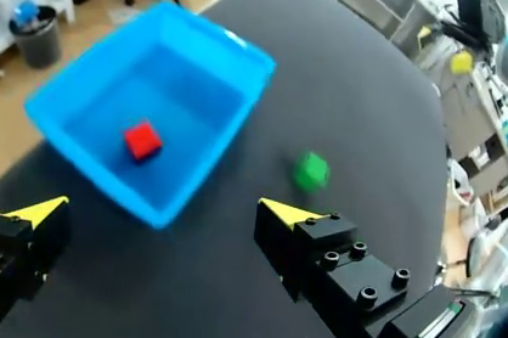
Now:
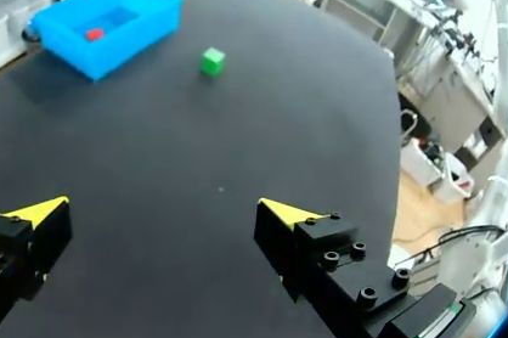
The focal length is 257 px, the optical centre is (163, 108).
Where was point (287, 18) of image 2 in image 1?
[356, 55]
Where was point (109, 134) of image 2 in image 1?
[193, 319]
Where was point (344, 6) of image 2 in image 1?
out of view
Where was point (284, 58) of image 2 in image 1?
[368, 135]
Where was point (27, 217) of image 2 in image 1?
on the gripper
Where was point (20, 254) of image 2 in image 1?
on the gripper
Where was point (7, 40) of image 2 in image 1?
out of view
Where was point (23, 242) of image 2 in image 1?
on the gripper
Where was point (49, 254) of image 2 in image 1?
on the gripper
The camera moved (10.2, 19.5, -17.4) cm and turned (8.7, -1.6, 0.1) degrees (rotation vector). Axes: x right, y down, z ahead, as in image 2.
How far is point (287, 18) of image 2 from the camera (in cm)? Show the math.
Match in image 1: (356, 55)
Lens distortion: too large to triangulate
Depth by eye: about 61.9 cm
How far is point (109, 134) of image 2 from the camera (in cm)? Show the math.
Match in image 1: (193, 319)
Lens distortion: too large to triangulate
Depth by eye: about 32.3 cm
